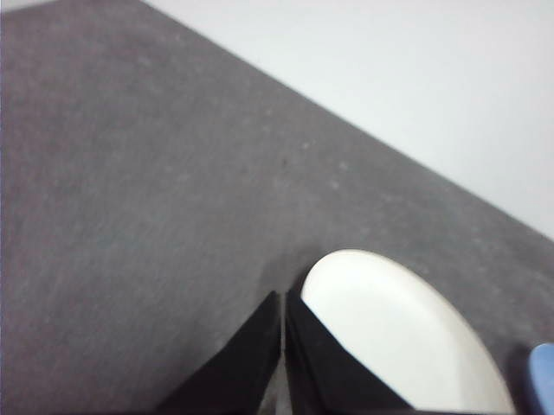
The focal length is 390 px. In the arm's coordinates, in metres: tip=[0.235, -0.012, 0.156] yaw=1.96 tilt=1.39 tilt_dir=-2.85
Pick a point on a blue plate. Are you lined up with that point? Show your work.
Blue plate: at (542, 372)
Going straight down, the gripper lands: below the image
Offset right in the image ~ 0.370 m
Offset up in the image ~ 0.168 m
Image right, in the arm's axes = (cos(yaw), sin(yaw)) = (cos(1.96), sin(1.96)) = (-0.379, 0.925)
Image up, in the arm's axes = (-sin(yaw), cos(yaw)) = (-0.925, -0.379)
Move = offset right * image right + offset up * image up = 0.370 * (-0.379, 0.925) + 0.168 * (-0.925, -0.379) = (-0.296, 0.279) m
Goal = tip + move = (0.235, -0.012) + (-0.296, 0.279) = (-0.061, 0.267) m
Distance to move = sqrt((-0.296)**2 + 0.279**2) = 0.407 m
Lined up (within 0.02 m)? 0.407 >= 0.02, so no
